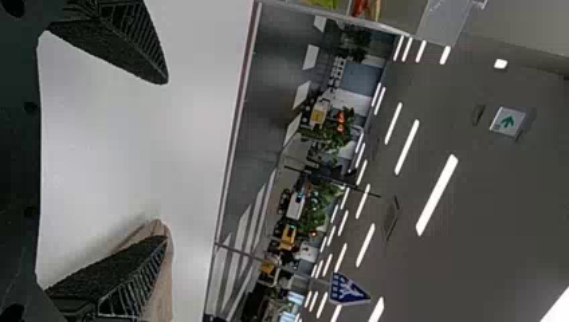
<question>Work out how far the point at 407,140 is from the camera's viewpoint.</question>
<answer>6.19 m</answer>
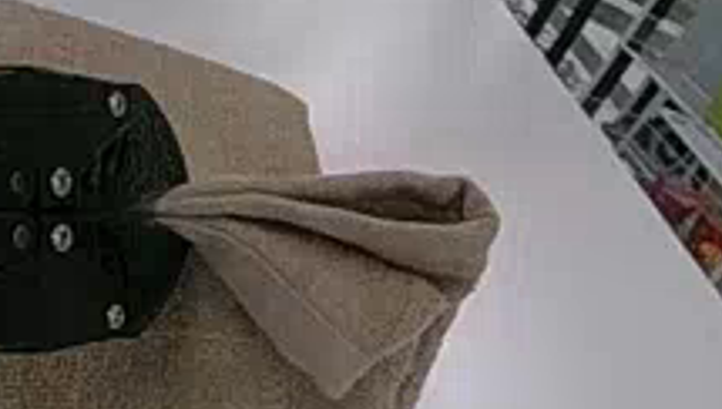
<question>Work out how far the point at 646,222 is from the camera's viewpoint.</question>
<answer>0.59 m</answer>
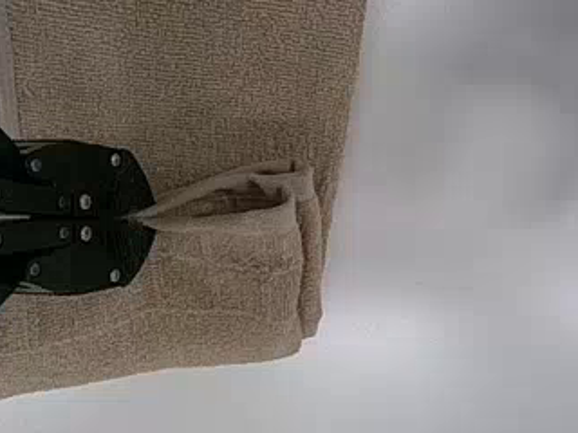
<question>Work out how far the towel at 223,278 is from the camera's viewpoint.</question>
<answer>0.23 m</answer>
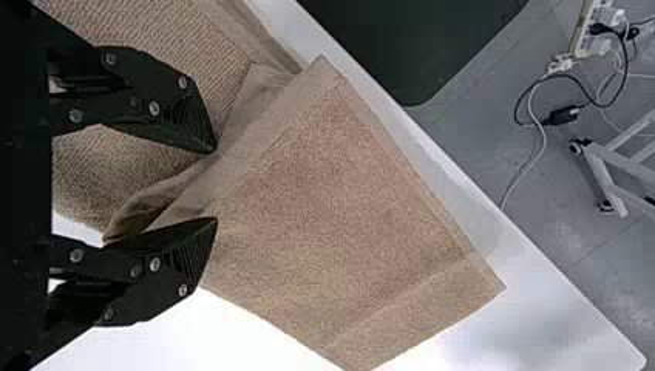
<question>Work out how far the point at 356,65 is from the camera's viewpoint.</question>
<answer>0.21 m</answer>
